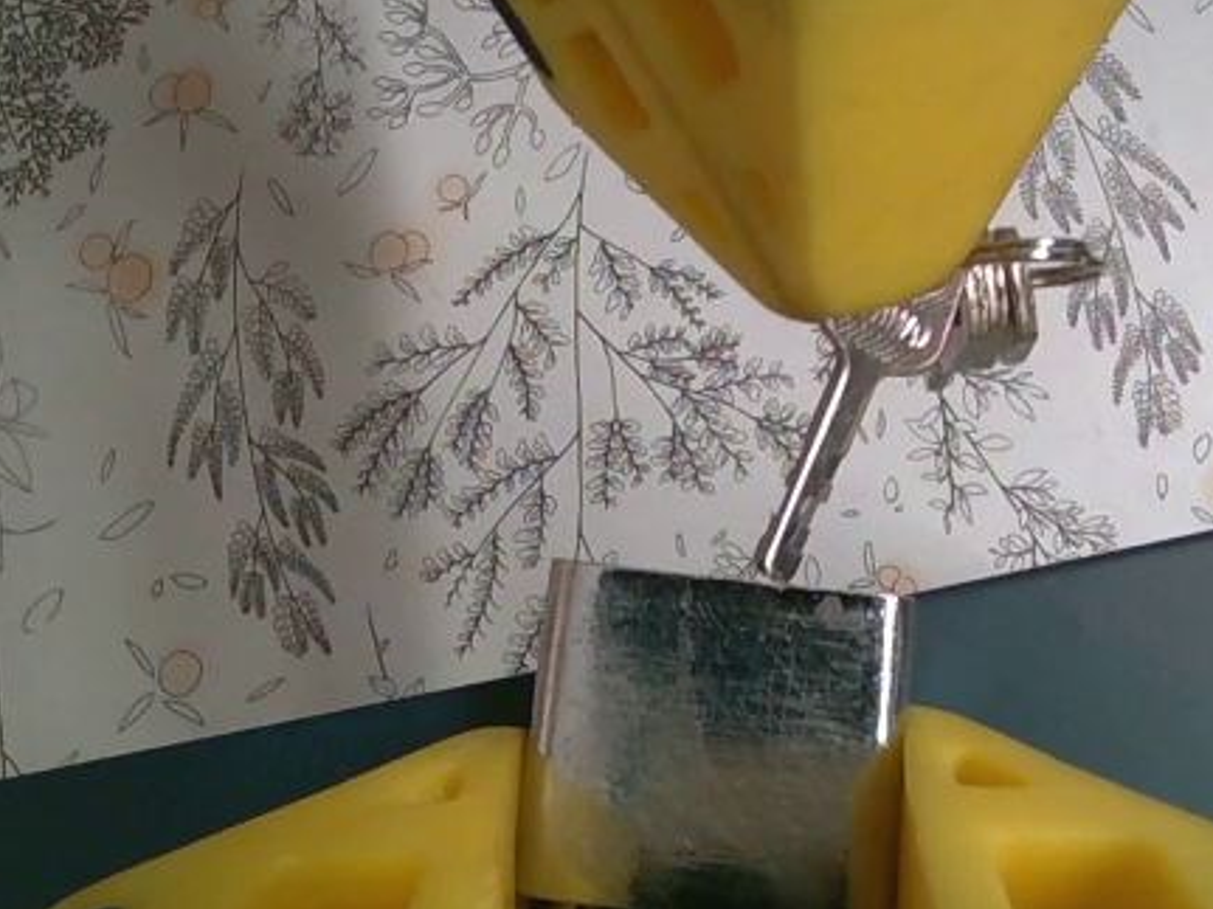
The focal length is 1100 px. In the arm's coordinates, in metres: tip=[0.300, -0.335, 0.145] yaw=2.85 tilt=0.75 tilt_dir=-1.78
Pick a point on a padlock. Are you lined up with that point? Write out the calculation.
Padlock: pixel (716, 747)
Where the gripper would land, going straight down: (703, 780)
Gap right in the picture ~ 0.002 m
Gap up in the picture ~ 0.004 m
Picture right, in the arm's axes = (cos(yaw), sin(yaw)) = (cos(2.85), sin(2.85)) = (-0.958, 0.287)
Picture up, in the arm's axes = (-sin(yaw), cos(yaw)) = (-0.287, -0.958)
Move = gap right * picture right + gap up * picture up = 0.002 * (-0.958, 0.287) + 0.004 * (-0.287, -0.958) = (-0.003, -0.003) m
Goal = tip + move = (0.300, -0.335) + (-0.003, -0.003) = (0.297, -0.338) m
Length of the move = sqrt((-0.003)**2 + (-0.003)**2) = 0.004 m
Lined up (within 0.02 m)? 0.004 < 0.02, so yes
